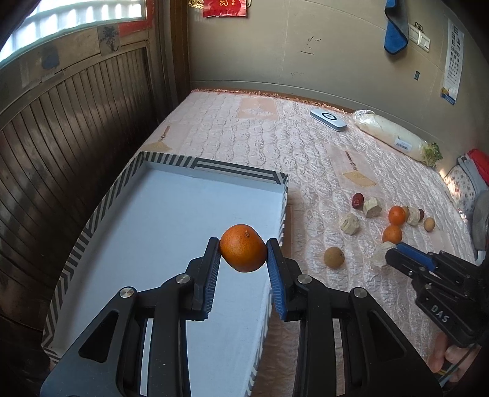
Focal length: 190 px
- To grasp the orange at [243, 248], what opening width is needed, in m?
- 0.025 metres
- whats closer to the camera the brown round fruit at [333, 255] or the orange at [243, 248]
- The orange
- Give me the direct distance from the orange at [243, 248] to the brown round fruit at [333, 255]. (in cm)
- 13.3 centimetres
